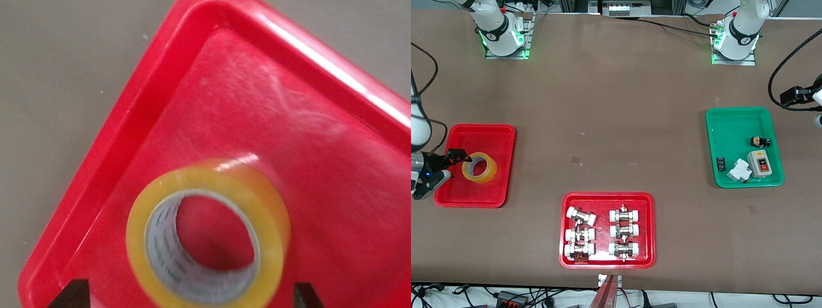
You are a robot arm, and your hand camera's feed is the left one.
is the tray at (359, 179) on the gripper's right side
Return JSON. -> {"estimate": true}
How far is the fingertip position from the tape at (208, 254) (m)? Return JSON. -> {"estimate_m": 0.123}
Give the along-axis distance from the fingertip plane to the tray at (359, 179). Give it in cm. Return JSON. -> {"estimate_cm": 8.0}
